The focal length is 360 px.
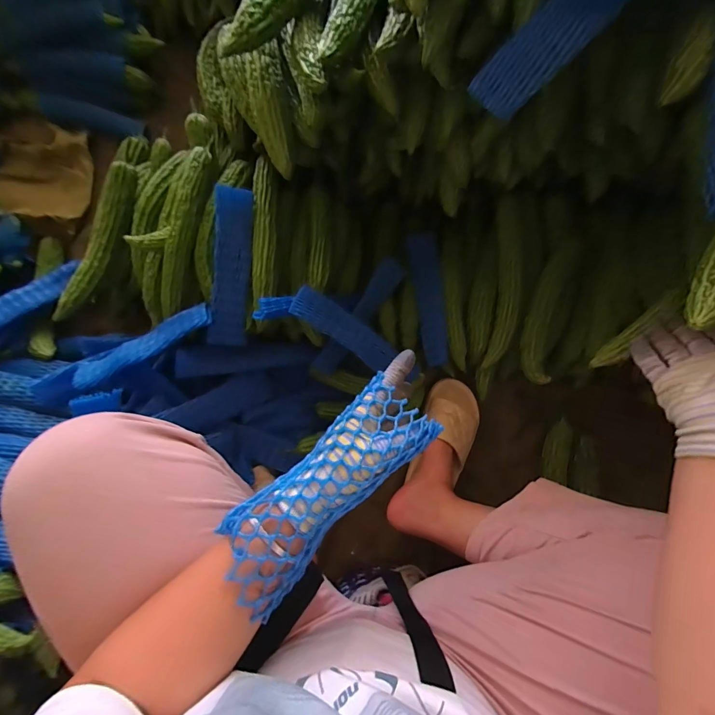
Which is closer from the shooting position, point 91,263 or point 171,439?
point 171,439

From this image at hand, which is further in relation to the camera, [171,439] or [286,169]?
[286,169]

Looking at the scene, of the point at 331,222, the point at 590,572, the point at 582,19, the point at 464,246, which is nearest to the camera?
the point at 582,19

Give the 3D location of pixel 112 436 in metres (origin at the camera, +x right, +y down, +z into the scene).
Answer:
(-0.212, 0.068, 0.311)

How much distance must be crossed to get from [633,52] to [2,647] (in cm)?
101.2

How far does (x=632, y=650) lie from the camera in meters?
0.321

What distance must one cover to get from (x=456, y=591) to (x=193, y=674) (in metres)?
0.292

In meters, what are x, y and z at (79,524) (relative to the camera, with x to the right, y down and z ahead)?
(-0.225, 0.135, 0.292)

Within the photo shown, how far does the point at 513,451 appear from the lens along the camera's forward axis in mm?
662

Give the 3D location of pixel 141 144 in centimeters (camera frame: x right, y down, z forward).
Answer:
(-41.5, -40.8, 69.0)

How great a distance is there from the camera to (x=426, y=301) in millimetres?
649

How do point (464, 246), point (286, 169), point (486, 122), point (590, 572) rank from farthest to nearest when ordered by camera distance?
1. point (464, 246)
2. point (286, 169)
3. point (486, 122)
4. point (590, 572)

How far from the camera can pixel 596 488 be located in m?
0.624

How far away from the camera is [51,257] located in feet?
2.415

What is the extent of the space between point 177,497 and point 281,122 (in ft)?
1.609

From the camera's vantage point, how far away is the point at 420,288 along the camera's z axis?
0.655 meters

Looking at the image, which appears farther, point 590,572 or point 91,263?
point 91,263

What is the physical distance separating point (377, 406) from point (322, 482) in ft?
0.265

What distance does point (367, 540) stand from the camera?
2.116 ft

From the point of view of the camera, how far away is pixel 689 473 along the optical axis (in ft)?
0.955

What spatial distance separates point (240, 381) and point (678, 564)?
0.577 metres

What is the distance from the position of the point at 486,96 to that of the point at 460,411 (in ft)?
1.485

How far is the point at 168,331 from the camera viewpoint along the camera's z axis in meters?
0.559
